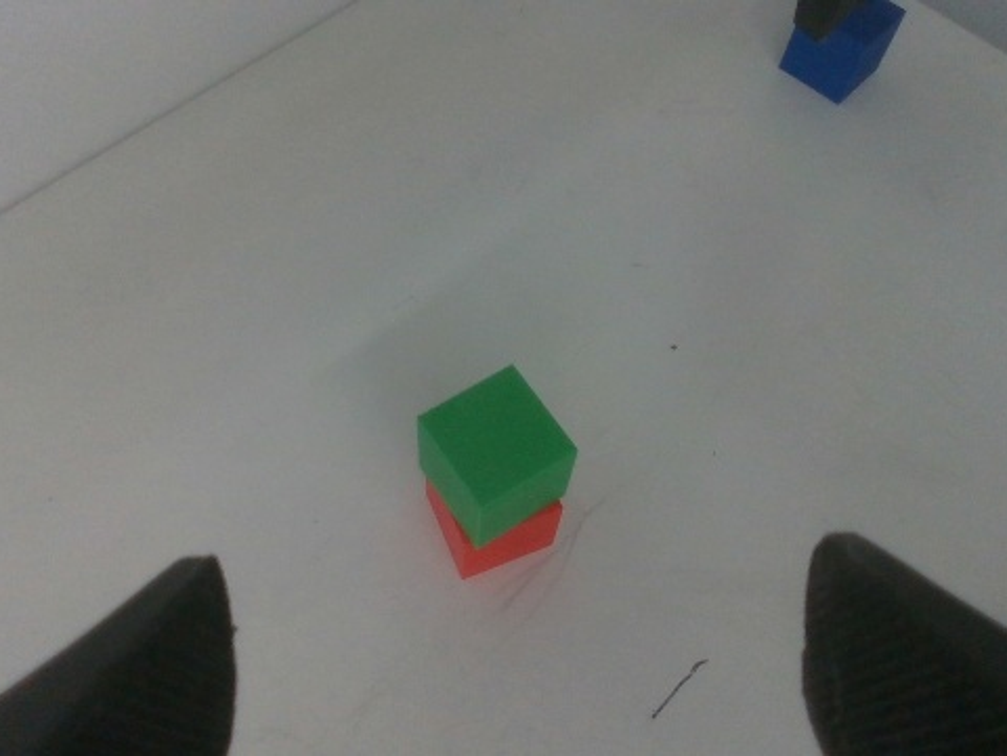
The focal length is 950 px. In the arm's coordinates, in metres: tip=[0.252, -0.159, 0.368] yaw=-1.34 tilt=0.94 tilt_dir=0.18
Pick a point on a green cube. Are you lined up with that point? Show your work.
Green cube: at (496, 439)
Spot straight below the gripper: below the picture
Error right in the picture: about 0.010 m
Error up in the picture: about 0.161 m
Picture right, in the arm's axes = (cos(yaw), sin(yaw)) = (cos(-1.34), sin(-1.34)) = (0.229, -0.973)
Picture up, in the arm's axes = (-sin(yaw), cos(yaw)) = (0.973, 0.229)
Move = error right * picture right + error up * picture up = 0.010 * (0.229, -0.973) + 0.161 * (0.973, 0.229) = (0.159, 0.027) m
Target = tip + move = (0.252, -0.159) + (0.159, 0.027) = (0.411, -0.132) m
Distance to move = sqrt(0.159^2 + 0.027^2) = 0.161 m
Lined up (within 0.02 m)? 0.161 >= 0.02, so no
